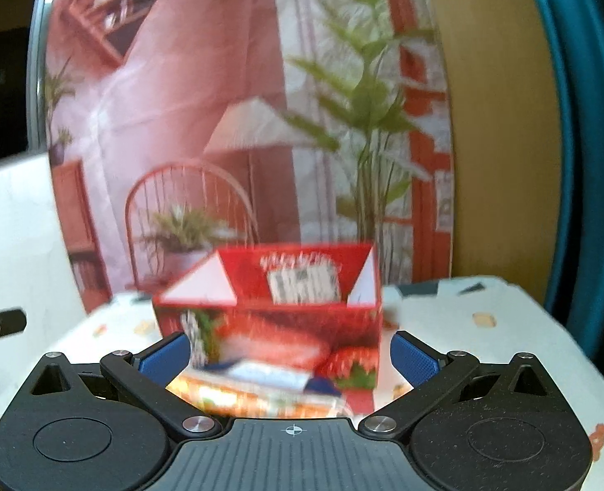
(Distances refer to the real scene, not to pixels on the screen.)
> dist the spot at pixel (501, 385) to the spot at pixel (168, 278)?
0.91 meters
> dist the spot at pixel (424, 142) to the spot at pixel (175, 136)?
0.62 meters
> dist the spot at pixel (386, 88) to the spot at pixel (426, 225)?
0.34 meters
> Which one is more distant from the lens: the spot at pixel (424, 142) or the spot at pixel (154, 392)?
The spot at pixel (424, 142) lies farther out.
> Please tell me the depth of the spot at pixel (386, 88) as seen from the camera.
I'd estimate 0.64 meters.
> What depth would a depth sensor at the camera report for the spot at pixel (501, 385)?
Depth: 0.06 meters.
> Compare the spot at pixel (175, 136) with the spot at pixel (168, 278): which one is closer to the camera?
The spot at pixel (175, 136).
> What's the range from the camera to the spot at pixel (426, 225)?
0.71 meters.
